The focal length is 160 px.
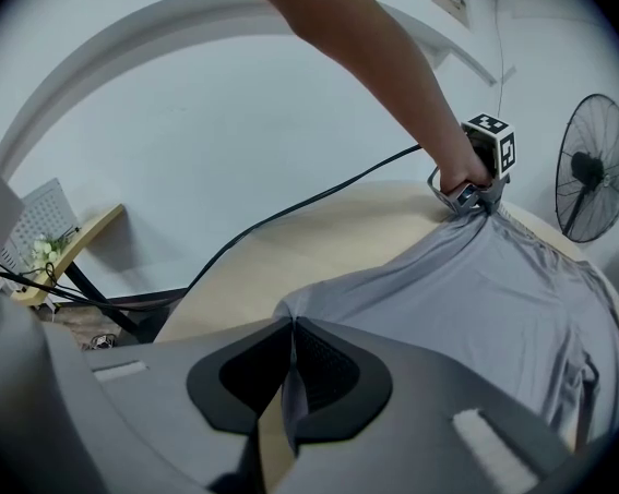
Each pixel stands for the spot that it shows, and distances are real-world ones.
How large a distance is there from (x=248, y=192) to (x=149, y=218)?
523 millimetres

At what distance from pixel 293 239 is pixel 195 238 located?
755 millimetres

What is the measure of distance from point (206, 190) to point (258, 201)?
9.40 inches

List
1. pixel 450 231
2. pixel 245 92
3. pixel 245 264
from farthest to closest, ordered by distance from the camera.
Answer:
pixel 245 92
pixel 450 231
pixel 245 264

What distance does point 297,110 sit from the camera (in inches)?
21.34

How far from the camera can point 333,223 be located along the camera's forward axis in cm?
24.9

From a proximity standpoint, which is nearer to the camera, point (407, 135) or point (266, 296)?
point (266, 296)

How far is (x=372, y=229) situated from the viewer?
0.759 ft

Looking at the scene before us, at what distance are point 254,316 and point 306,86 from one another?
78.8 centimetres

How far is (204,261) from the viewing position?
81.9cm

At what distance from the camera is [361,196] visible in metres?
0.32

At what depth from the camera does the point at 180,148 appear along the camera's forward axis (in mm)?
480

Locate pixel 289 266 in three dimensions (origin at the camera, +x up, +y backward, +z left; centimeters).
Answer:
(-2.2, -18.2, 2.2)

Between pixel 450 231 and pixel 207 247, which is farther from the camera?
pixel 207 247

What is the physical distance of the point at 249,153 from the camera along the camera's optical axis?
0.59 metres

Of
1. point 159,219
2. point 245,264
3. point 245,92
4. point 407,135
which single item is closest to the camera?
point 245,264

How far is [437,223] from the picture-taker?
23.6 cm

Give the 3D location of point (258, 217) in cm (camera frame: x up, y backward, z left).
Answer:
(14.5, -77.6, 25.3)

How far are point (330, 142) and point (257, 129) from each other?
0.33 metres

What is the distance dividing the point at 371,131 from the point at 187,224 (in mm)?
1017

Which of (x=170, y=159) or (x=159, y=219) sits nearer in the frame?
(x=170, y=159)

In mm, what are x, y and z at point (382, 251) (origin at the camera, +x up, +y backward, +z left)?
(-6, -193, -89)

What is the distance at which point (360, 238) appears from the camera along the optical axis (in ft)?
0.71
